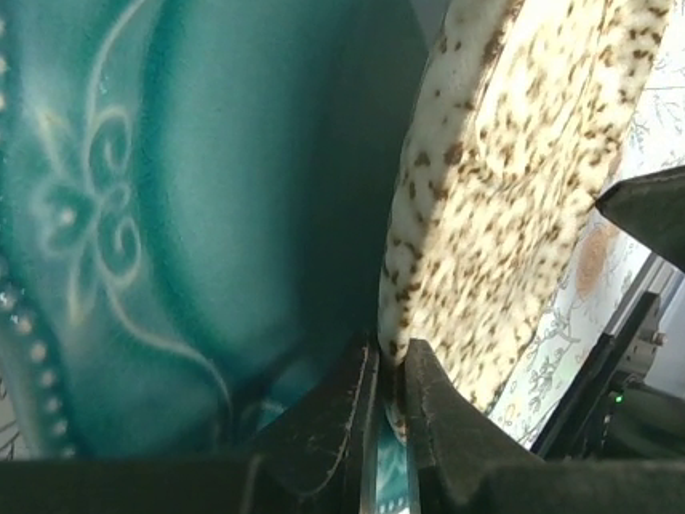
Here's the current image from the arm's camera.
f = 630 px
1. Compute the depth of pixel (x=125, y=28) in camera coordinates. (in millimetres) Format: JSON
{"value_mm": 98}
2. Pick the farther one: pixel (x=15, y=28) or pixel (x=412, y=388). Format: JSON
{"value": "pixel (x=412, y=388)"}
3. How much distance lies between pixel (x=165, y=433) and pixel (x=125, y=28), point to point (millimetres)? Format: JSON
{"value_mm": 70}
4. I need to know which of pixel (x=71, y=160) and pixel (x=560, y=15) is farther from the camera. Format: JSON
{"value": "pixel (x=560, y=15)"}
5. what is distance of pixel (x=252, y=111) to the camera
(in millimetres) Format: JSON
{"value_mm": 129}
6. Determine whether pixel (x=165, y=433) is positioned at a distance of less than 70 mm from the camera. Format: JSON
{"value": false}
